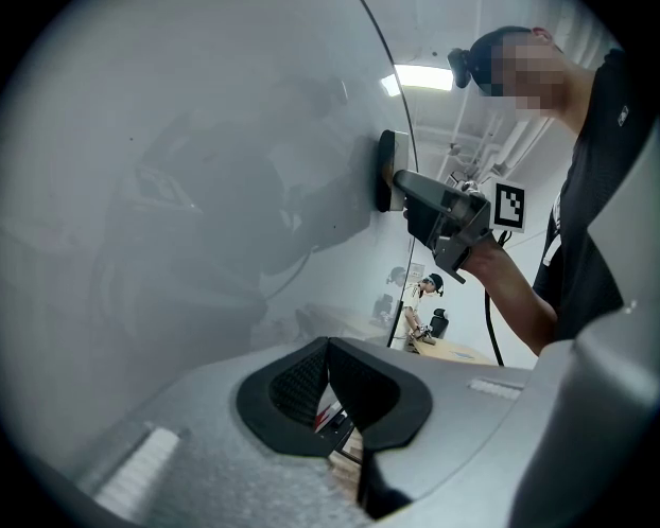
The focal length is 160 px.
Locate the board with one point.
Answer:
(148, 182)

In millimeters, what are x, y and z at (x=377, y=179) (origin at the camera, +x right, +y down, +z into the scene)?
(75, -133, 229)

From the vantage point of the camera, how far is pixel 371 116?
0.181 metres

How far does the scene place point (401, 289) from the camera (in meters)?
0.773

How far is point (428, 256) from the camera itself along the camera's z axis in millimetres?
4429

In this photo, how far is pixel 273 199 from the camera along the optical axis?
0.314ft

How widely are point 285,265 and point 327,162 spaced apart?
0.098 meters

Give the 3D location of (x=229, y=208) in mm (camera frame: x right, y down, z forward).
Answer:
(-54, -30, 75)

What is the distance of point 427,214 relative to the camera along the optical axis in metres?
0.220

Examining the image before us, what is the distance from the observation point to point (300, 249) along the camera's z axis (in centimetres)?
12.6

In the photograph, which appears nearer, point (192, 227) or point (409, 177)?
point (192, 227)

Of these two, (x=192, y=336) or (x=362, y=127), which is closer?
(x=192, y=336)

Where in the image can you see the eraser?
(387, 171)

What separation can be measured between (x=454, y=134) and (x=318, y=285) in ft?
7.864

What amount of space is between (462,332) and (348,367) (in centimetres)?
356.3

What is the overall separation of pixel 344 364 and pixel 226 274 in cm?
8.7

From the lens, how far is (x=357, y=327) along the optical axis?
0.282m

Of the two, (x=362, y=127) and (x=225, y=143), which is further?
(x=362, y=127)

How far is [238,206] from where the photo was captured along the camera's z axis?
0.079 meters
